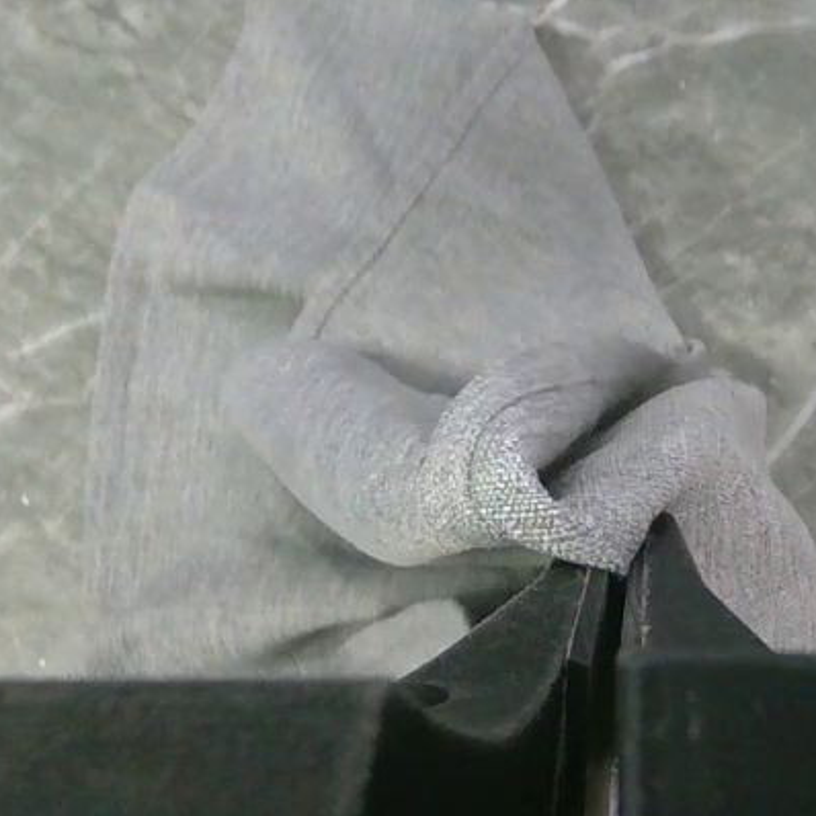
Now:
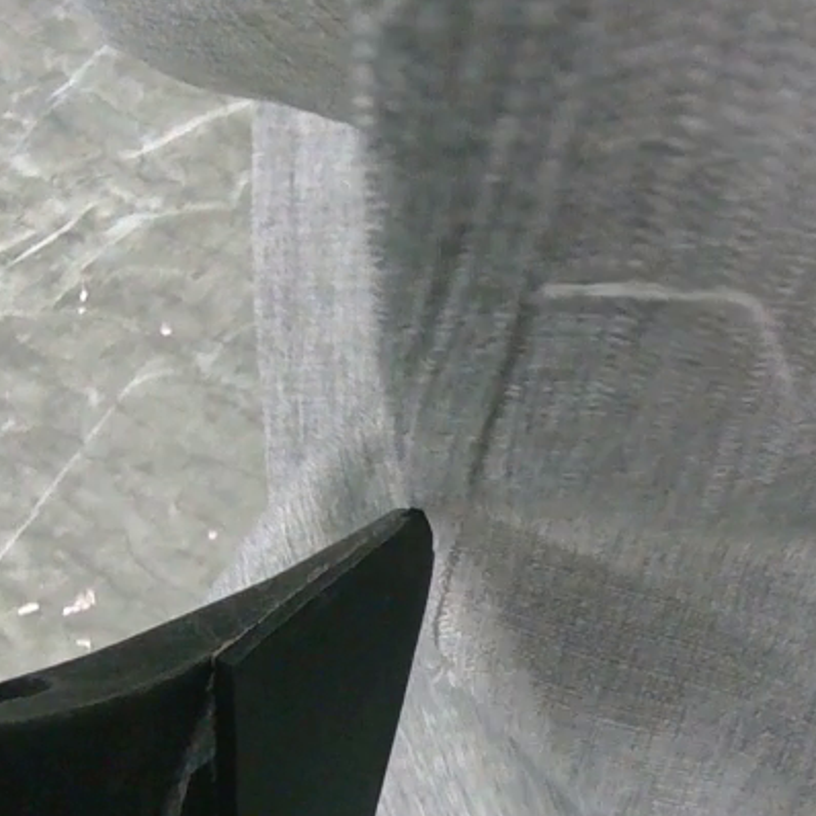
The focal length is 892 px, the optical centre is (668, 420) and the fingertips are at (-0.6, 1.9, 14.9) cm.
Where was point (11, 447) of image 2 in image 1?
out of view
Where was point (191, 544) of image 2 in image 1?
[26, 667]
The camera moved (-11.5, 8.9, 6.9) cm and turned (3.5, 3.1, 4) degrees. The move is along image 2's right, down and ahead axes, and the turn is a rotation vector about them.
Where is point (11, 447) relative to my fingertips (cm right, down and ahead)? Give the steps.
Match in image 1: out of view, so can't triangulate
Depth ≈ 22.6 cm
Right of the camera ≈ -16.9 cm
Down from the camera ≈ 0.7 cm
From the fingertips = (right, down, depth) - fingertips = (-16.9, 0.7, 22.6) - (-0.6, 1.9, 14.9) = (-16.3, -1.2, 7.7) cm
Between the fingers? no
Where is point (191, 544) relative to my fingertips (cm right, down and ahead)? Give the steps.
Match in image 1: (26, 667)
Lens distortion: small
Corrected for the turn = (26, 667) rotated by (-3.5, -3.1, -4) degrees = (-43, 788)
Parallax in y = 788 - 544 = 244 px
Pixels from centre = 788 - 420 = 368 px
Depth = (focal length × move down - pixels from centre × move ahead) / parallax = (892 × 8.9 - 368 × 6.9) / 244 = (7938.8 - 2539.2) / 244 = 5399.6 / 244 = 22.1 cm
Right of the camera = (x - centre x) × depth / focal length = (191 - 668) × 22.1 / 892 = -11.8 cm
Down from the camera = (y - centre y) × depth / focal length = (544 - 420) × 22.1 / 892 = 3.1 cm
From the fingertips = (right, down, depth) - fingertips = (-11.8, 3.1, 22.1) - (-0.6, 1.9, 14.9) = (-11.2, 1.2, 7.2) cm
Between the fingers? no
